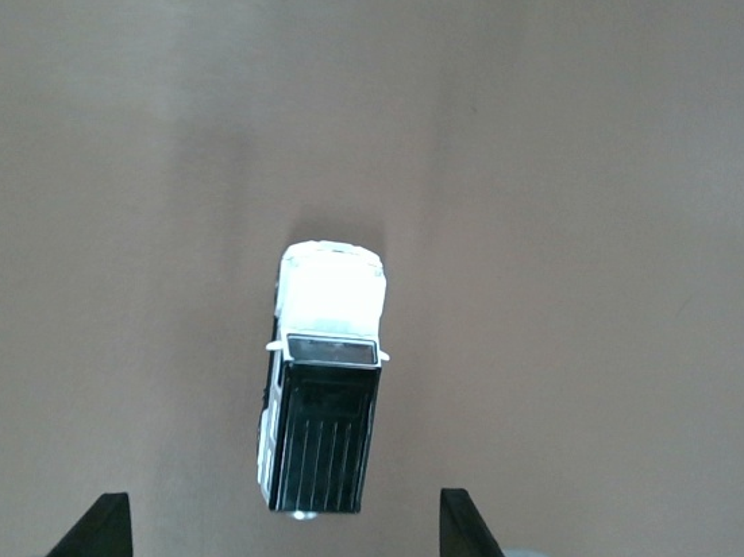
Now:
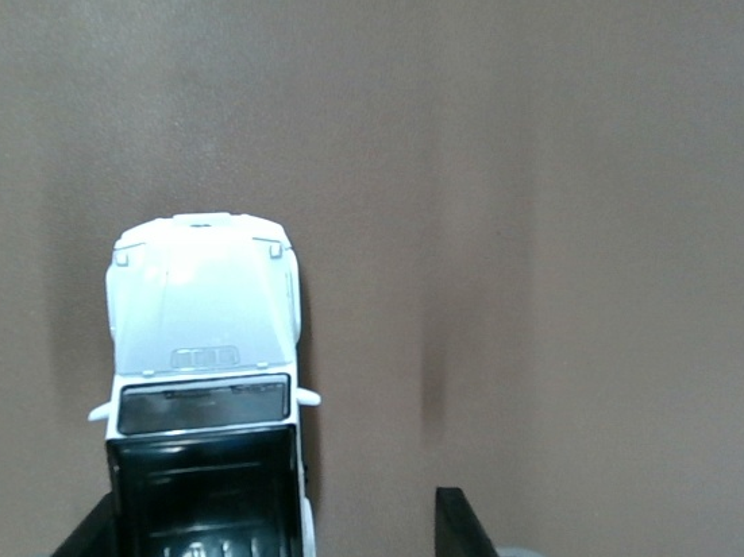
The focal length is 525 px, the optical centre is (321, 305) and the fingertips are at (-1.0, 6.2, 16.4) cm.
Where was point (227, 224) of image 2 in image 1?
[352, 252]
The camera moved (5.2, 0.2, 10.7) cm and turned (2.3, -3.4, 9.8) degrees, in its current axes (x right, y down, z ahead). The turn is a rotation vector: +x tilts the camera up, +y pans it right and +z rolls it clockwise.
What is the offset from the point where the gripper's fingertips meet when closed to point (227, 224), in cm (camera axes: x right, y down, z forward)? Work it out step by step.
Same point in image 1: (352, 252)
Lens distortion: small
Corrected for the turn = (352, 252) rotated by (-2.3, 3.4, -9.8) degrees = (375, 266)
Parallax in x = 375 − 227 = 148 px
Pixels from centre = 375 − 321 = 54 px
Depth = (focal length × move right − pixels from centre × move ahead) / parallax = (525 × 5.2 − 54 × 10.7) / 148 = (2730 − 577.8) / 148 = 2152.2 / 148 = 14.5 cm
Right of the camera = (x − centre x) × depth / focal length = (227 − 321) × 14.5 / 525 = -2.6 cm
Down from the camera = (y − centre y) × depth / focal length = (224 − 305) × 14.5 / 525 = -2.2 cm
From the fingertips = (right, down, depth) − fingertips = (-2.6, -2.2, 14.5) − (-1.0, 6.2, 16.4) = (-1.6, -8.4, -1.9) cm
Between the fingers? no
